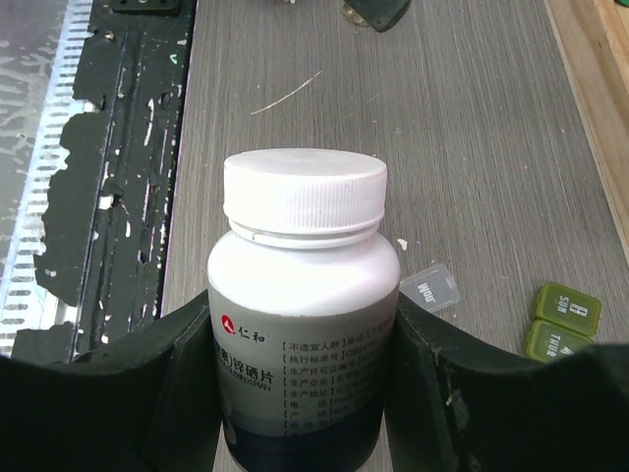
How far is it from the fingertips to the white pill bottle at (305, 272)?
The gap from the gripper tips to the white pill bottle at (305, 272) is around 6.1 centimetres.

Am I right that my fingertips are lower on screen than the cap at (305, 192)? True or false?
True.

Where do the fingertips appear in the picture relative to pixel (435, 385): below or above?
The fingertips appear above pixel (435, 385) in the picture.

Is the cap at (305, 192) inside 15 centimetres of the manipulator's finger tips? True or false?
True

